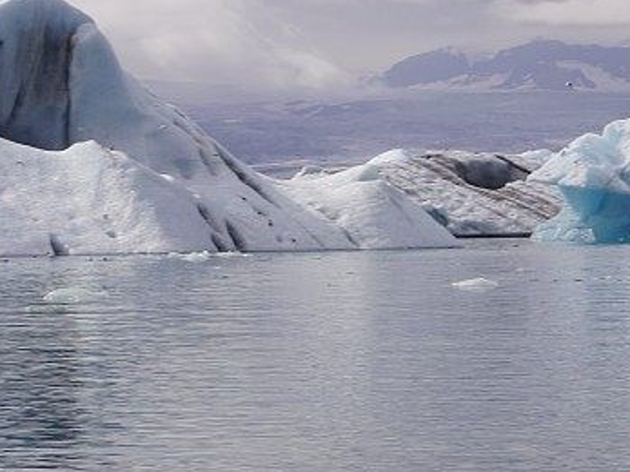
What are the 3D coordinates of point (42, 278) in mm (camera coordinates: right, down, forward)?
(-8303, 1313, 56180)

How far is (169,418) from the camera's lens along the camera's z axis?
2001 cm

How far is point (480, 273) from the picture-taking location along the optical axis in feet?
203

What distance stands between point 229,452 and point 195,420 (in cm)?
276

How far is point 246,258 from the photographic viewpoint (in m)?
77.3

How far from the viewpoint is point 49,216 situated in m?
74.4

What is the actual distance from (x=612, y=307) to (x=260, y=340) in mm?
11420

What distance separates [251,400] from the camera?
21.8 meters

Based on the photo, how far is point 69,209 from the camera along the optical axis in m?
75.1

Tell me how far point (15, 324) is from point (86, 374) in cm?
1036

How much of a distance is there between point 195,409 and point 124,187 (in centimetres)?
5527

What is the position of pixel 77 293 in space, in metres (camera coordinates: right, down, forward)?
(-5.75, 1.39, 44.50)

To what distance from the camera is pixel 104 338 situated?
106ft

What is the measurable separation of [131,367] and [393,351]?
4641 millimetres

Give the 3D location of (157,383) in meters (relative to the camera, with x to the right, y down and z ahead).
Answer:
(-2.07, 1.95, 24.04)

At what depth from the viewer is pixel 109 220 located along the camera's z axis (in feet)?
246

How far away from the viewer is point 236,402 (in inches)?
850
